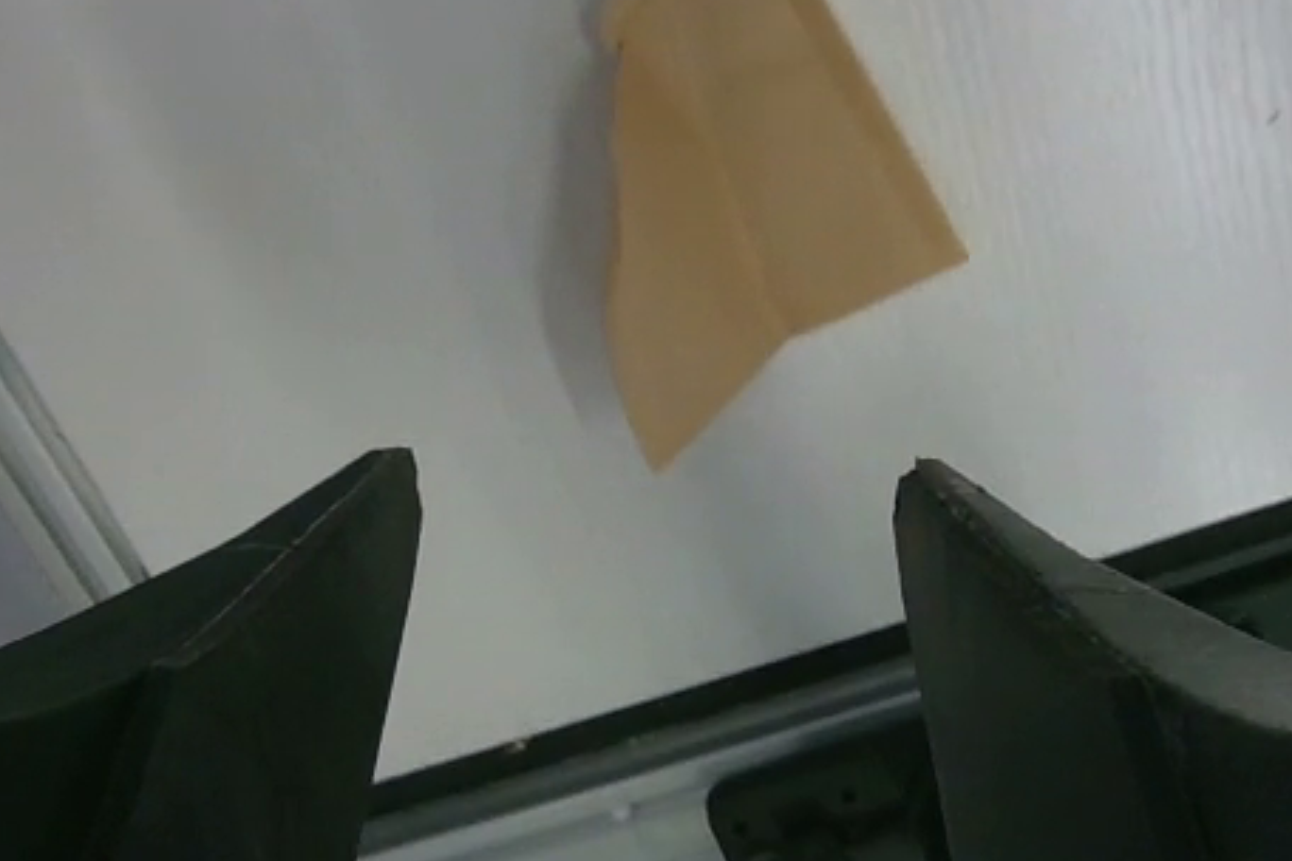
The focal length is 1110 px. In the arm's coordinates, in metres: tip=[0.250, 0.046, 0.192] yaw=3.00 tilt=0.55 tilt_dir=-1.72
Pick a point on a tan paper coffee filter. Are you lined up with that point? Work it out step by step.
Tan paper coffee filter: pixel (777, 205)
Going straight down, the gripper lands at: (656, 222)
Error right in the image ≈ 0.034 m
Error up in the image ≈ 0.003 m
Image right, in the arm's axes = (cos(yaw), sin(yaw)) = (cos(3.00), sin(3.00)) = (-0.990, 0.141)
Image up, in the arm's axes = (-sin(yaw), cos(yaw)) = (-0.141, -0.990)
Move = error right × image right + error up × image up = 0.034 × (-0.990, 0.141) + 0.003 × (-0.141, -0.990) = (-0.034, 0.002) m
New position = tip + move = (0.250, 0.046) + (-0.034, 0.002) = (0.216, 0.048) m
Length of the move = √((-0.034)² + 0.002²) = 0.034 m
Lined up (within 0.02 m)? 0.034 ≥ 0.02, so no
